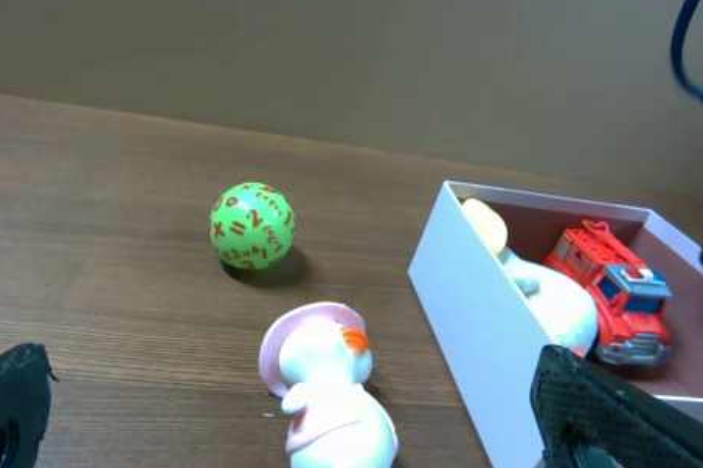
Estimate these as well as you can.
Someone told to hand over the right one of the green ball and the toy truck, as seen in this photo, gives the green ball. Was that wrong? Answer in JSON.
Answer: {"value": "yes"}
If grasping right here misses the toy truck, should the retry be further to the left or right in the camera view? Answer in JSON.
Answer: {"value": "right"}
